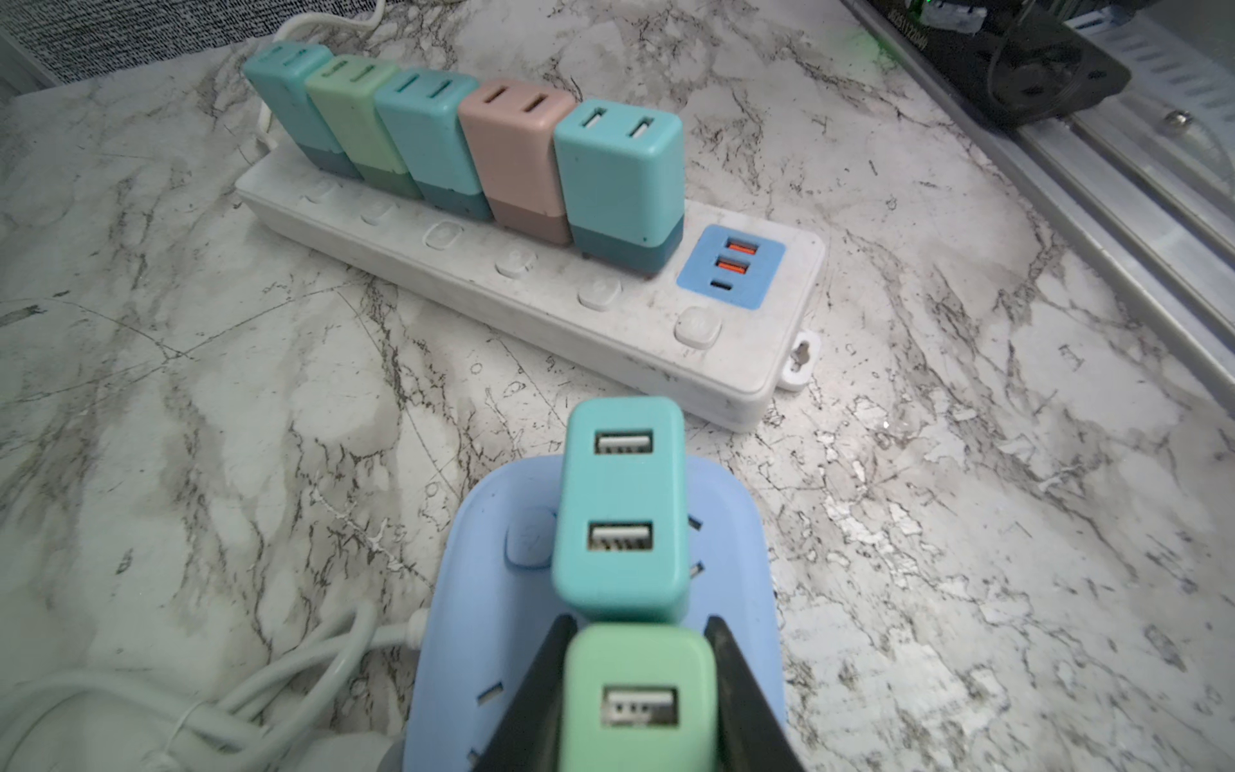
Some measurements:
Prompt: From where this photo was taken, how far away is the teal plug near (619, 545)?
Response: Approx. 7.6 centimeters

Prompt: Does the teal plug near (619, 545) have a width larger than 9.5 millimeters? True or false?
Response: True

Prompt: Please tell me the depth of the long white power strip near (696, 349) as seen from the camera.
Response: Approx. 14.7 centimeters

